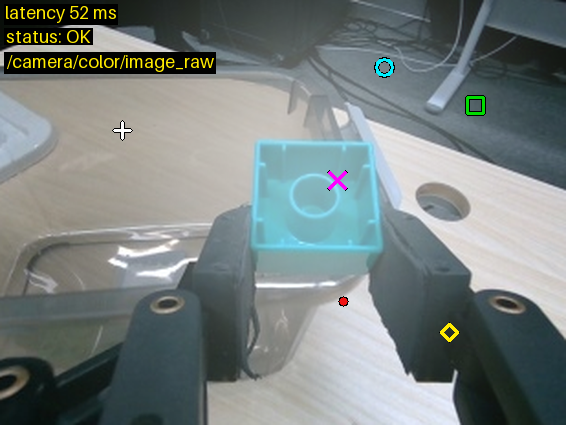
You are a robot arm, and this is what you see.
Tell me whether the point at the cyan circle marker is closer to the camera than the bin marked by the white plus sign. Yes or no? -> no
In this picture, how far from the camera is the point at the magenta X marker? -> 11.0 cm
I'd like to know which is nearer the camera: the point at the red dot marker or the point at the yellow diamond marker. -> the point at the yellow diamond marker
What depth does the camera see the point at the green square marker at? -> 171.8 cm
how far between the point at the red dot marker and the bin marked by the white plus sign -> 19.3 cm
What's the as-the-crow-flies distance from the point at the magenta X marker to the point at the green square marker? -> 185.9 cm
